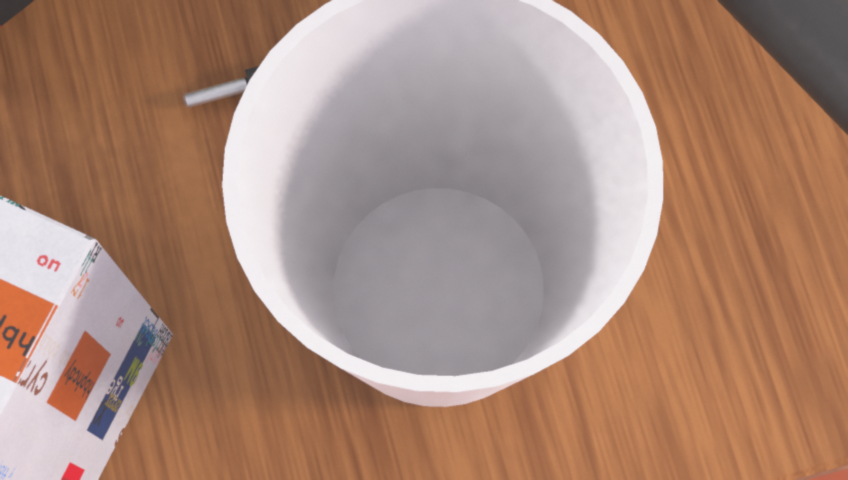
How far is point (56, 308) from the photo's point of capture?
0.942 feet

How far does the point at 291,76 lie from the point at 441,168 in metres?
0.08

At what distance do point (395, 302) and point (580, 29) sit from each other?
0.359 ft

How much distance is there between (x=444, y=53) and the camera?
0.32 meters

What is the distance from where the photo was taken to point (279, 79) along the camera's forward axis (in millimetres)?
298

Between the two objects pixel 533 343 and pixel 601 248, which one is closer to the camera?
pixel 601 248

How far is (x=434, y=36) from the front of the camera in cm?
31.7

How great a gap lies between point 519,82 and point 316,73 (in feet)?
0.15

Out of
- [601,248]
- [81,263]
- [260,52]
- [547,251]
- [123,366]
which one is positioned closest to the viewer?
[81,263]

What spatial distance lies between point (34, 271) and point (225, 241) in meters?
0.10

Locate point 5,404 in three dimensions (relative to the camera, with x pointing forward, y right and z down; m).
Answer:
(0.282, -0.081, 0.032)

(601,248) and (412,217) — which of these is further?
(412,217)

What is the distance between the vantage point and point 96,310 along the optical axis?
12.24 inches

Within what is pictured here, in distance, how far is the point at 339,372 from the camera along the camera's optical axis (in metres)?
0.38

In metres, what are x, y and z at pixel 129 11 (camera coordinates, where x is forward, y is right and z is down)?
(0.406, -0.082, -0.064)

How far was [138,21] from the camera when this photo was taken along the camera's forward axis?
405 mm

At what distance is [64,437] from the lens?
0.33 m
